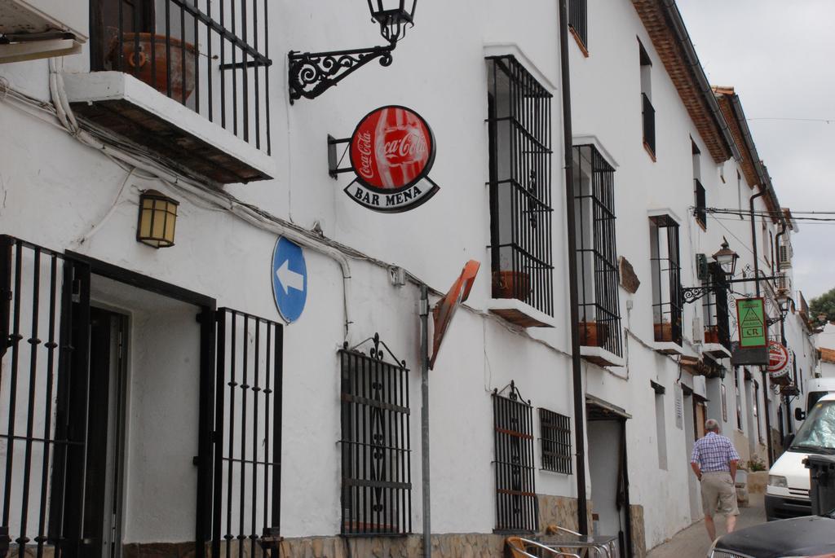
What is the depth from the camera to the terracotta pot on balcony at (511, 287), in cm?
1016.4
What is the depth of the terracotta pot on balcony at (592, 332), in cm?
1261.7
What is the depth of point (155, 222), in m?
5.54
